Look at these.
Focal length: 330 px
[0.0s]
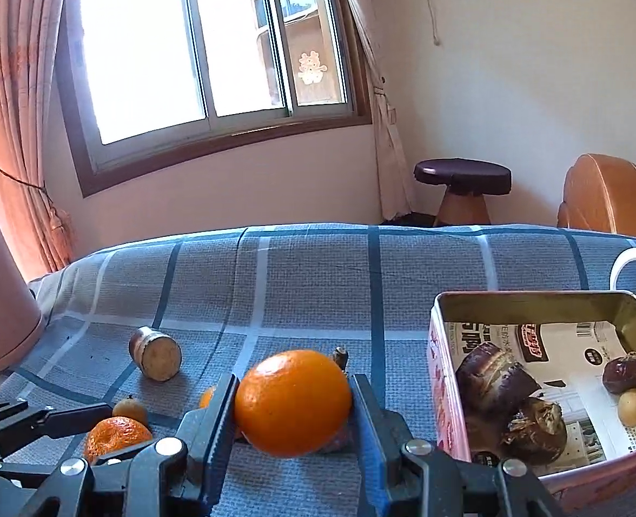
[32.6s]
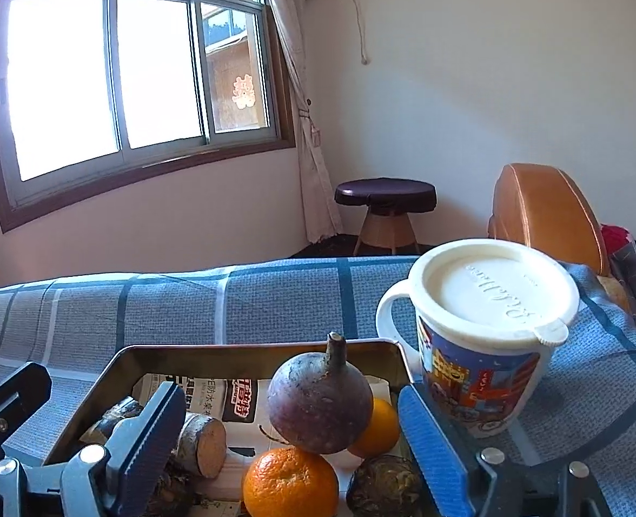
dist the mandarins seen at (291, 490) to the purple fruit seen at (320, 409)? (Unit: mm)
approximately 40 millimeters
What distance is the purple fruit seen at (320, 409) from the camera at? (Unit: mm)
approximately 132 millimeters
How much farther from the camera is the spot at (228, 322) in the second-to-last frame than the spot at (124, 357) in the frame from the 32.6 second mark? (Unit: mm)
83 millimeters
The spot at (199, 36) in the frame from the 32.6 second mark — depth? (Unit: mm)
approximately 1460 millimeters
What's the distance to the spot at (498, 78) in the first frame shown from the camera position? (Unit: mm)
approximately 1756 millimeters
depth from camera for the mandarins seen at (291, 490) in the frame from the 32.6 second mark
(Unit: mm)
approximately 119 millimeters
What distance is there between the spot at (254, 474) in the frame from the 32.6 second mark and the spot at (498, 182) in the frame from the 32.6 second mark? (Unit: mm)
approximately 1706 millimeters
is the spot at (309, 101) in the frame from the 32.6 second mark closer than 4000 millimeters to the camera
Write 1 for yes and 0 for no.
1
